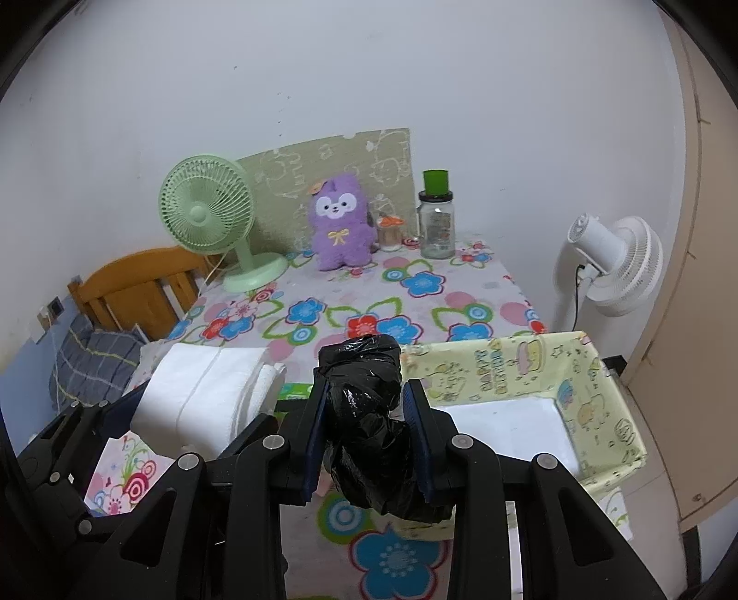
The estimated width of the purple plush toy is 123 mm.
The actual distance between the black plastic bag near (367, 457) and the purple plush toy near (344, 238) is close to 533 mm.
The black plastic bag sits 100 mm from the camera.
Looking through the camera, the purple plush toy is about 584 mm away.
